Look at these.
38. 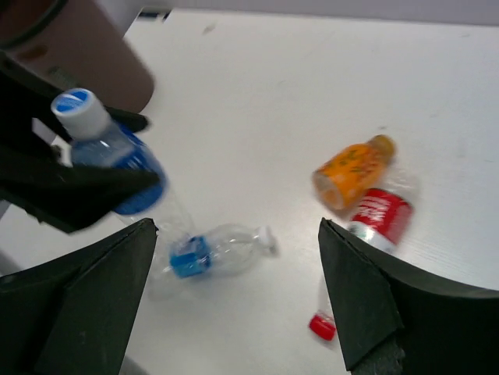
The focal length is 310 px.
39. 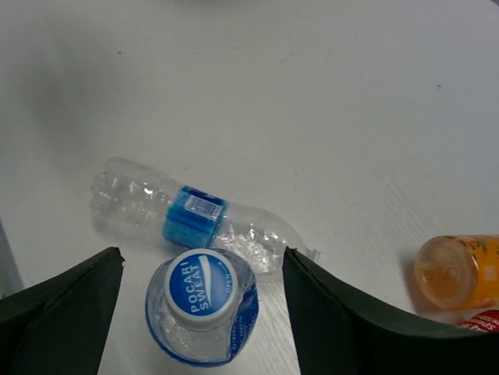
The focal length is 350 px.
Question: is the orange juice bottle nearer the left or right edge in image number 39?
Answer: Right

